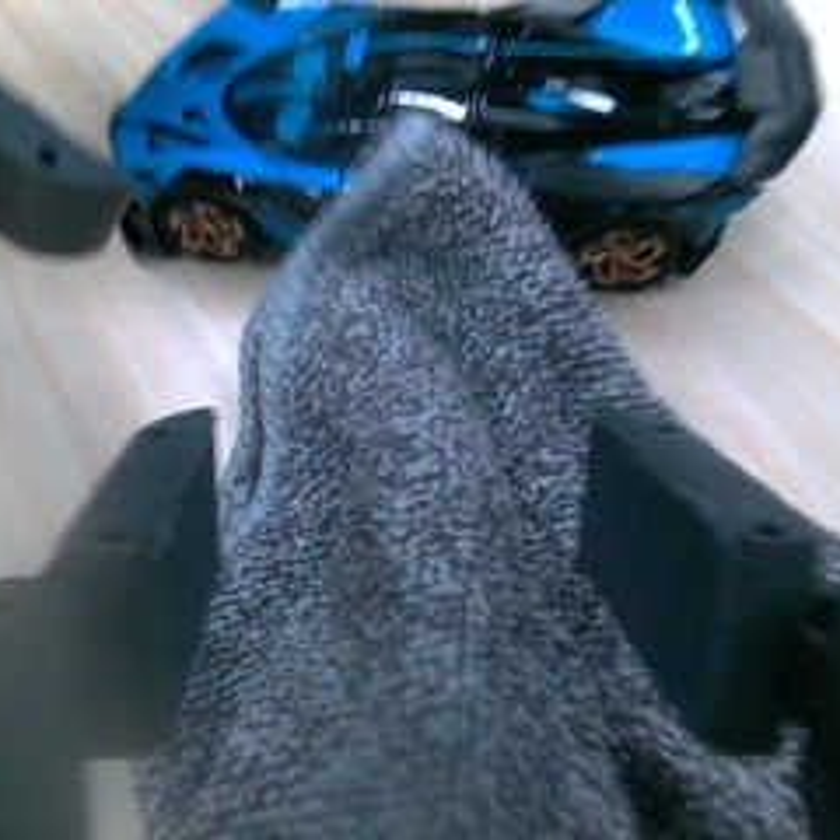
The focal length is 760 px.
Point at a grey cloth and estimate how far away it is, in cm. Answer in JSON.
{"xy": [425, 705], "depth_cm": 9.6}
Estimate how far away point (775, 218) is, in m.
0.169
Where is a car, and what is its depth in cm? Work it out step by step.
Location: (642, 99)
Edge pixels: (113, 145), (799, 145)
Size in pixels = 799 − 113 = 686 px
Physical size ≈ 13.8 cm
Depth = focal length × physical size ÷ size in pixels = 760 × 13.8 ÷ 686 = 15.3 cm
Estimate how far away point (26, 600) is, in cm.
6.4
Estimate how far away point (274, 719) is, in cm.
10.0
